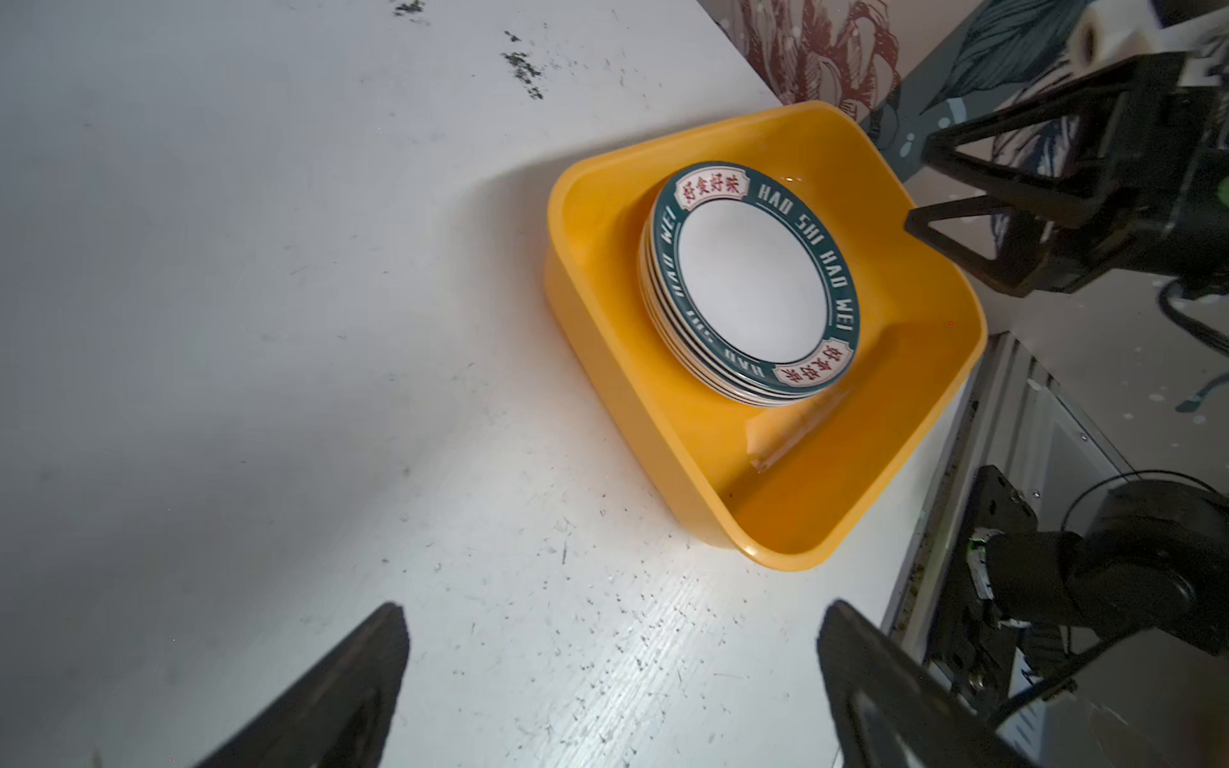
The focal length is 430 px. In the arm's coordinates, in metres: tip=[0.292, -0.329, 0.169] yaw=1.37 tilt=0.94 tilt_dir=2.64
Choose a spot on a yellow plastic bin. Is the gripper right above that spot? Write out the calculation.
Yellow plastic bin: pixel (770, 478)
Going straight down, the gripper lands at: (494, 600)
Error right in the image ≈ 0.187 m
Error up in the image ≈ 0.071 m
Image right, in the arm's axes = (cos(yaw), sin(yaw)) = (cos(1.37), sin(1.37)) = (0.199, 0.980)
Image up, in the arm's axes = (-sin(yaw), cos(yaw)) = (-0.980, 0.199)
Move = error right × image right + error up × image up = 0.187 × (0.199, 0.980) + 0.071 × (-0.980, 0.199) = (-0.032, 0.197) m
New position = tip + move = (0.292, -0.329) + (-0.032, 0.197) = (0.260, -0.132) m
Distance to move = √((-0.032)² + 0.197²) = 0.200 m
Lined up (within 0.02 m)? 0.200 ≥ 0.02, so no
